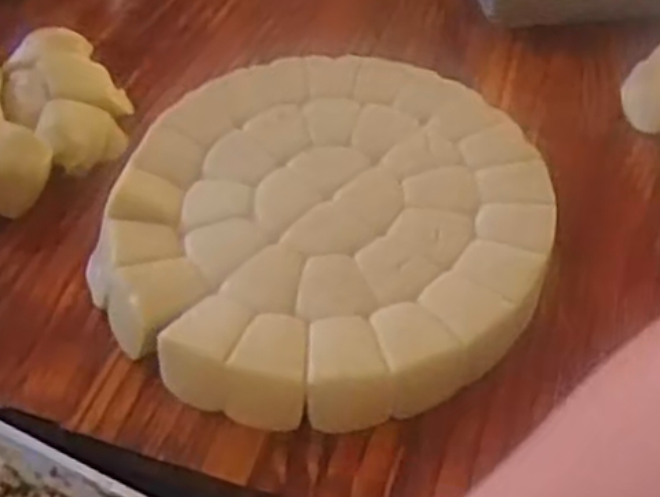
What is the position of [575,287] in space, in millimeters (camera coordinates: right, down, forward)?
(180, 28, 708)

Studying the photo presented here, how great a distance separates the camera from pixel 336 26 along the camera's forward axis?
0.958 m

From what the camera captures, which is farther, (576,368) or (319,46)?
(319,46)

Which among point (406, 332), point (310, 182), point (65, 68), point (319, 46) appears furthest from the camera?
point (319, 46)

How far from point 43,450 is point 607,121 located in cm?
51.3

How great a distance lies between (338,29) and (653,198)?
1.200 ft

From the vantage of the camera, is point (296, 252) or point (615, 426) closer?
point (615, 426)

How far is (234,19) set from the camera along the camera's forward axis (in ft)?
3.160

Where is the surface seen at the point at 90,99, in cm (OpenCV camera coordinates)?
(-19.9, -12.3, 79.3)

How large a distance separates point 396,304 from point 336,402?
75 mm

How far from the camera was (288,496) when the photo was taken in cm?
57.5

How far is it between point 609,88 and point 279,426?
0.434 m

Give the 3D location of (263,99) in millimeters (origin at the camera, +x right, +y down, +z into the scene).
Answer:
(-53, -118, 761)

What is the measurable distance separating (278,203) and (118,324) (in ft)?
0.466

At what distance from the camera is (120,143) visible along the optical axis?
78.5cm

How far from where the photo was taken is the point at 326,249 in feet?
2.137

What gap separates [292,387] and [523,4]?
459 mm

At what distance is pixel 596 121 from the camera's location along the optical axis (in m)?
0.802

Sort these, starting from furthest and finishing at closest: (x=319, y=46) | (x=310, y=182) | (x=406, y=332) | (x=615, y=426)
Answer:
(x=319, y=46) → (x=310, y=182) → (x=406, y=332) → (x=615, y=426)

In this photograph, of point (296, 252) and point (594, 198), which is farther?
point (594, 198)

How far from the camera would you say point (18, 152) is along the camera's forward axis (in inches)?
28.48

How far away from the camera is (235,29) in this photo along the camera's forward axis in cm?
95.4

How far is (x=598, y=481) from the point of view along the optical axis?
0.356 m
